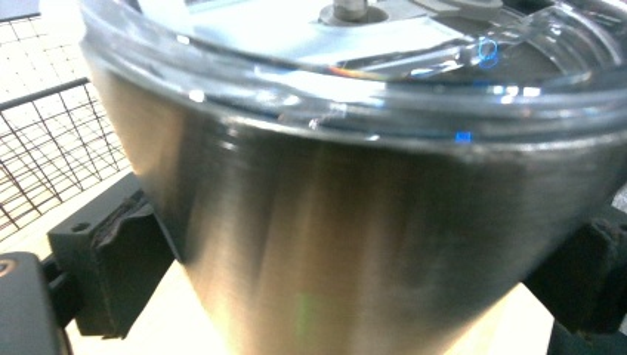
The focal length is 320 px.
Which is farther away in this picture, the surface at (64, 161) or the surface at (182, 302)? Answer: surface at (64, 161)
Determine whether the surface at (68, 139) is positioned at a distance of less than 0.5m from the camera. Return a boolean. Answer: True
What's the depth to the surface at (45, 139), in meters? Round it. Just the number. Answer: 0.27
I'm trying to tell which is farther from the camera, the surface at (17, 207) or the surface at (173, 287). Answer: surface at (17, 207)
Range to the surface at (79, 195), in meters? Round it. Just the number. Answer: 0.23
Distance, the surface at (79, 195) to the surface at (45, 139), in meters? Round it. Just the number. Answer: 0.09
